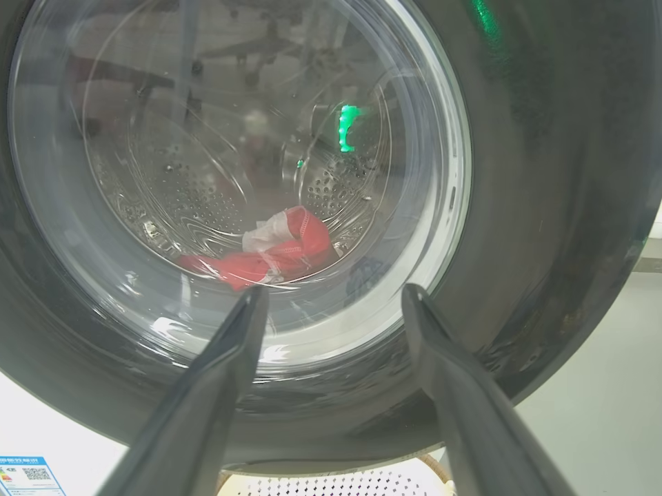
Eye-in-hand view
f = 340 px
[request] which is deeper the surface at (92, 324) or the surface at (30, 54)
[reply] the surface at (92, 324)
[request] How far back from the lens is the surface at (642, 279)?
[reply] ~131.9 cm
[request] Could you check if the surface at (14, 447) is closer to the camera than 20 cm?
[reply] no
